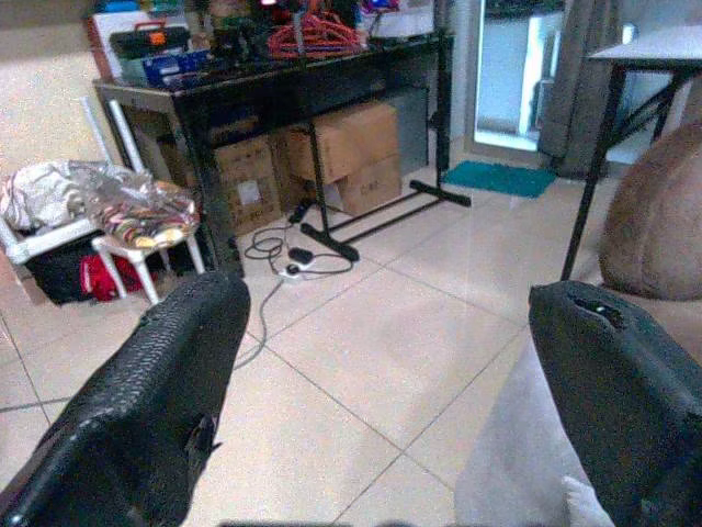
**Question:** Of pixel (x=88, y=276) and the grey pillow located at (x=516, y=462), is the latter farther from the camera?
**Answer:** no

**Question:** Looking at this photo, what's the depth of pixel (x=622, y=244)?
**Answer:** 0.79 m

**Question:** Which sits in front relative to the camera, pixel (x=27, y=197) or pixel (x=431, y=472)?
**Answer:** pixel (x=431, y=472)

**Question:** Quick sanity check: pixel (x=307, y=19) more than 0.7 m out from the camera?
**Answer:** yes

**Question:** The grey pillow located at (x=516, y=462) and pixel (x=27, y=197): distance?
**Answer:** 1.72 m

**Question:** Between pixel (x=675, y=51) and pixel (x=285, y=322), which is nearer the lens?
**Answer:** pixel (x=675, y=51)

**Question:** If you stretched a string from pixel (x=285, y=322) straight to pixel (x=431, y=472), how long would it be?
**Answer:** 0.67 m

